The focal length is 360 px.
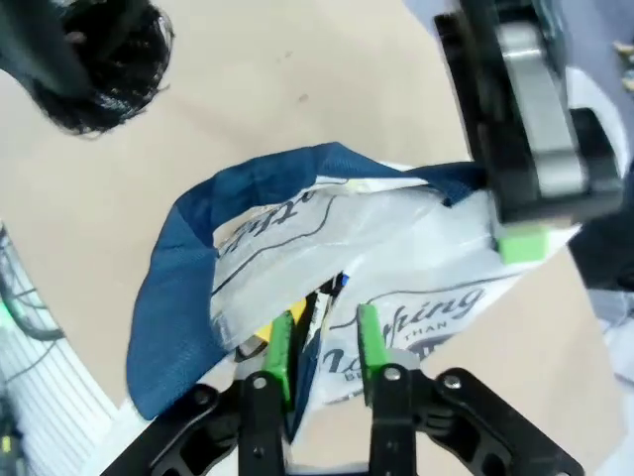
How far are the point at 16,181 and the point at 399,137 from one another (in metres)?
0.518

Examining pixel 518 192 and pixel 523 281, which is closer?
pixel 518 192

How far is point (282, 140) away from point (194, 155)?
10.4 centimetres

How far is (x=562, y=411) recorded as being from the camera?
40.4 cm

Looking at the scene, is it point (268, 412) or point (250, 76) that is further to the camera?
point (250, 76)

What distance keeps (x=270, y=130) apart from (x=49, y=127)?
313 millimetres

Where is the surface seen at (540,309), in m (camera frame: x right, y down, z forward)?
(0.288, 0.085, 0.409)

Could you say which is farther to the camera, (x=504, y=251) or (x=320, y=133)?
(x=320, y=133)

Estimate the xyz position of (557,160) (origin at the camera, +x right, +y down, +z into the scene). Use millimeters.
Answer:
(62, -22, 79)

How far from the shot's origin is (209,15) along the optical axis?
1.321 feet

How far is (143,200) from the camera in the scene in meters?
0.382

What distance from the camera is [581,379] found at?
408 millimetres

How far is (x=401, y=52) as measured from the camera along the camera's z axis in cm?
41.8

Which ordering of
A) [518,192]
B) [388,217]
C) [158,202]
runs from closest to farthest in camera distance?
[518,192]
[388,217]
[158,202]

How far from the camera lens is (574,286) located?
1.357 feet

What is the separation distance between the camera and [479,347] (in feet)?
1.317

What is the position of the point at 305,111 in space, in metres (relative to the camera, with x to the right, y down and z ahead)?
(-0.019, -0.157, 0.404)

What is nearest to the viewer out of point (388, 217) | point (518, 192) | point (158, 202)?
point (518, 192)

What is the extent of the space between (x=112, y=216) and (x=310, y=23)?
0.350 metres

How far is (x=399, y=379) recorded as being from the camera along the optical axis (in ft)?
0.316

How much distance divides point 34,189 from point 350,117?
0.425 meters

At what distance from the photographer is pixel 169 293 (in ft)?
0.410

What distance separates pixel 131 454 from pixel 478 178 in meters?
0.132
